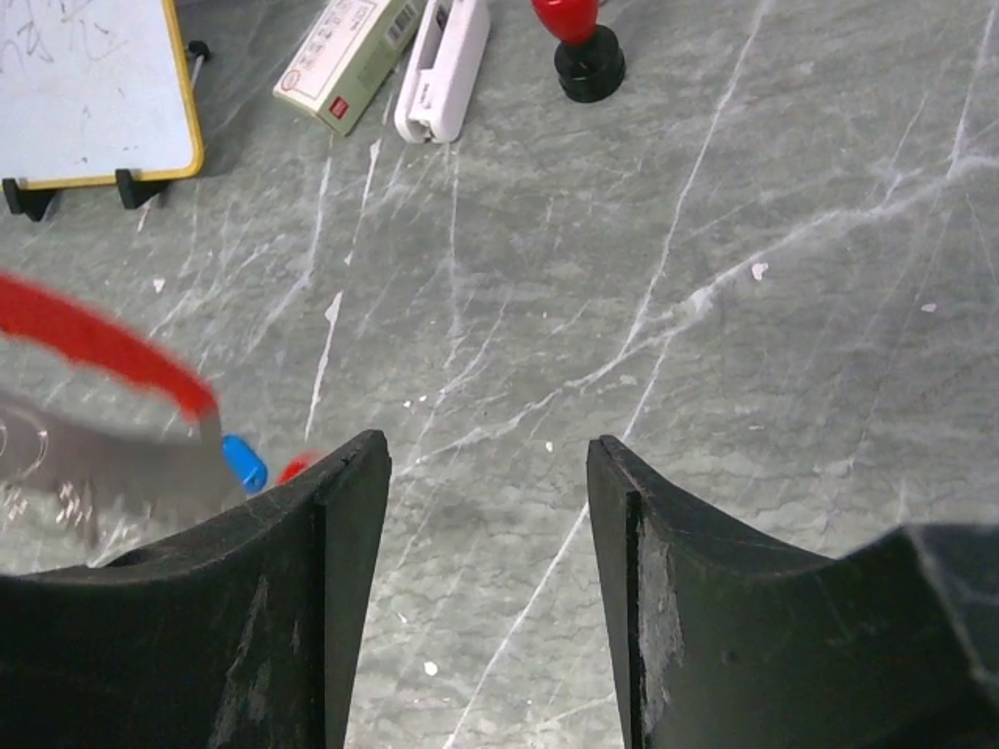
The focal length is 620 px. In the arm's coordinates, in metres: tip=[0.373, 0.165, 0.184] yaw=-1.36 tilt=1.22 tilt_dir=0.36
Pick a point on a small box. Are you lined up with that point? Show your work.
Small box: pixel (359, 38)
Going straight down, the gripper lands at: (638, 504)
Gap right in the image ≈ -0.162 m
Gap up in the image ≈ 0.315 m
Image right, in the arm's axes = (cos(yaw), sin(yaw)) = (cos(-1.36), sin(-1.36)) = (0.209, -0.978)
Image up, in the arm's axes = (-sin(yaw), cos(yaw)) = (0.978, 0.209)
Move = gap right × image right + gap up × image up = -0.162 × (0.209, -0.978) + 0.315 × (0.978, 0.209) = (0.274, 0.224) m
Goal = tip + move = (0.373, 0.165) + (0.274, 0.224) = (0.647, 0.389) m
Distance to move = √(0.274² + 0.224²) = 0.354 m
Lined up (within 0.02 m)? 0.354 ≥ 0.02, so no
